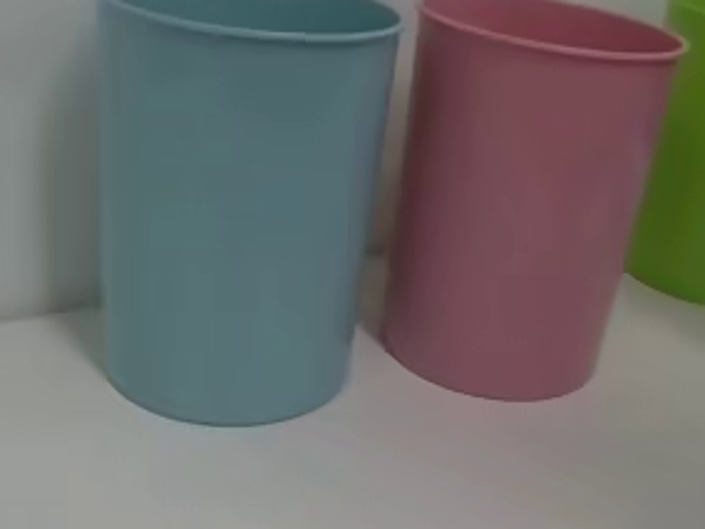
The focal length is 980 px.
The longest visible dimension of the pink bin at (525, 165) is 25.6 cm.
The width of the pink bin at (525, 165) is 13.2 cm.
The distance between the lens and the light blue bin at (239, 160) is 44.3 cm.
